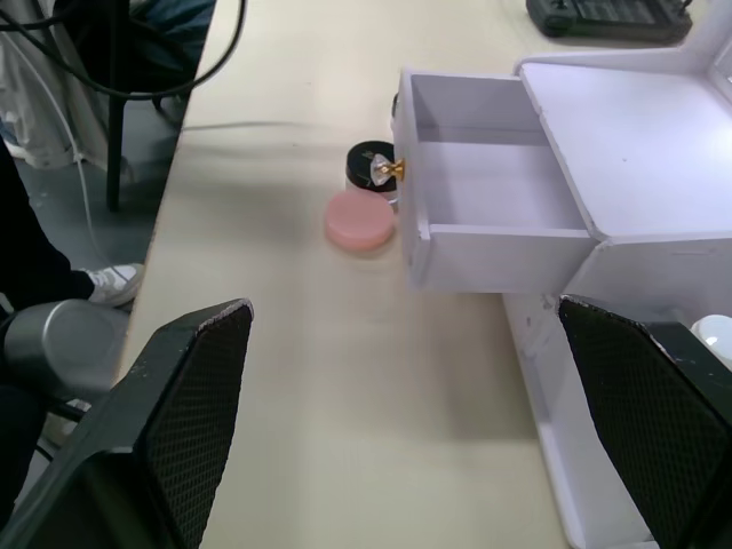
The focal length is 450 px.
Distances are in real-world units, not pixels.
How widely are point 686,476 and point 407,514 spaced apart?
20.4 centimetres

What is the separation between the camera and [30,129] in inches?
45.10

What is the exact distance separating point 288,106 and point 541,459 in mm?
383

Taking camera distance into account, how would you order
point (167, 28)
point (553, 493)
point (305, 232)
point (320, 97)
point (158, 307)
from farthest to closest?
point (167, 28) → point (320, 97) → point (305, 232) → point (158, 307) → point (553, 493)

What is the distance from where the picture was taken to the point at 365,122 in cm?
44.5

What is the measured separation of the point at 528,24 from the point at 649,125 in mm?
433

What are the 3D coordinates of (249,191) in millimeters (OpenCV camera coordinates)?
(-98, -67, 379)

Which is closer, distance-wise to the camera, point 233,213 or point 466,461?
point 466,461

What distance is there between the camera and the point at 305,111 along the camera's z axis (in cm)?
45.0

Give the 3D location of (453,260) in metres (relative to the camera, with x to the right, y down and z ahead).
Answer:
(0.044, -0.005, 0.224)

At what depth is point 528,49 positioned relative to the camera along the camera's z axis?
568mm

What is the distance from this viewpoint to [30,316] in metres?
0.407

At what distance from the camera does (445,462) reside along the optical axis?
256 millimetres

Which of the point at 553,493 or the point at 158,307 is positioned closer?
the point at 553,493

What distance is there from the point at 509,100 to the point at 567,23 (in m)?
0.370

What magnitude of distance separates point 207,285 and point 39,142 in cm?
120.0

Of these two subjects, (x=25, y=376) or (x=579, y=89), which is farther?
(x=25, y=376)

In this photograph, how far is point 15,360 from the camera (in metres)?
0.391

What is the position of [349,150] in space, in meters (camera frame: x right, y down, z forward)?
(-0.014, -0.102, 0.379)

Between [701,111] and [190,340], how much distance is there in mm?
328

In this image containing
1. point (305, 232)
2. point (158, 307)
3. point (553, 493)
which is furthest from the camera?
point (305, 232)

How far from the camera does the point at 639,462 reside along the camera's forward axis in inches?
2.90

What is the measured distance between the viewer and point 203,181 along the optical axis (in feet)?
1.258
